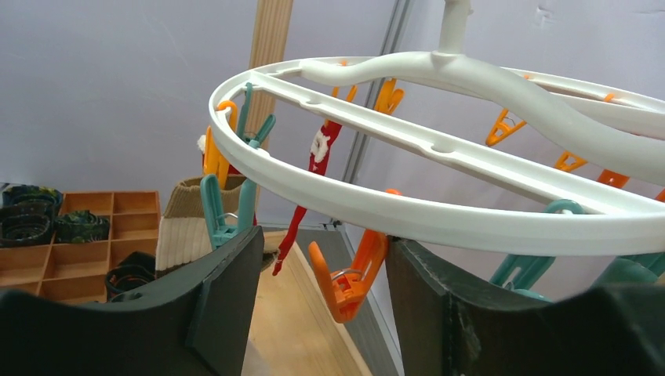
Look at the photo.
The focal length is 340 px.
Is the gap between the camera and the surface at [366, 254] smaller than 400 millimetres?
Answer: Yes
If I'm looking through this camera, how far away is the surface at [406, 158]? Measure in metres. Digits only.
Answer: 0.671
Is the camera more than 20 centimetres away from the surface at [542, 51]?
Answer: Yes
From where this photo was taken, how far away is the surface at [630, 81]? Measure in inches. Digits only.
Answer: 12.7
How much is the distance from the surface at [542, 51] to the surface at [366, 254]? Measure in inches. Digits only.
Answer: 16.5
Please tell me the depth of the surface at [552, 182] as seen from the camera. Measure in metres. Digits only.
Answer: 0.139
